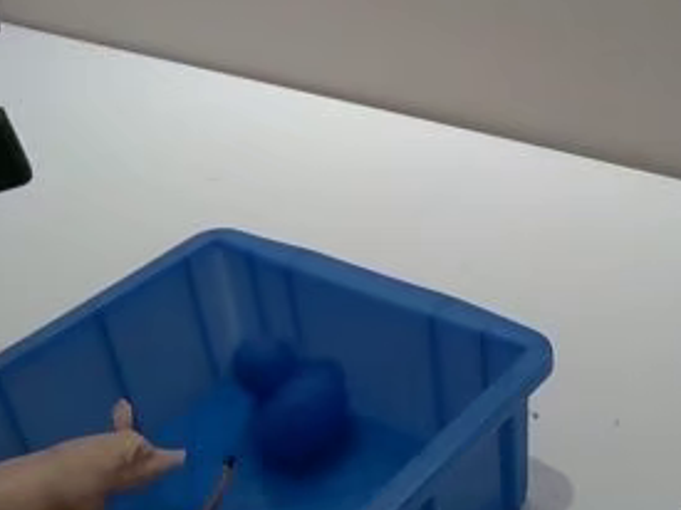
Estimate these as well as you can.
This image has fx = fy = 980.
At what distance from the camera does the pig near 35,488 appear?
[A] 34.9 cm [B] 12.9 cm [C] 21.2 cm
=> A
At what distance from the camera does the point at 65,43 appear?
[A] 50.3 cm [B] 15.3 cm [C] 91.1 cm [D] 27.7 cm
=> C
At what distance from the camera does the point at 625,139 appear?
[A] 38.3 cm [B] 94.7 cm [C] 60.2 cm
=> C
At what distance from the camera does the point at 412,28 appear?
[A] 687.0 cm [B] 146.8 cm [C] 317.6 cm [D] 67.9 cm
=> D
At what distance from the camera does the point at 595,389 appear?
[A] 42.6 cm [B] 202.2 cm [C] 92.8 cm [D] 19.6 cm
=> A
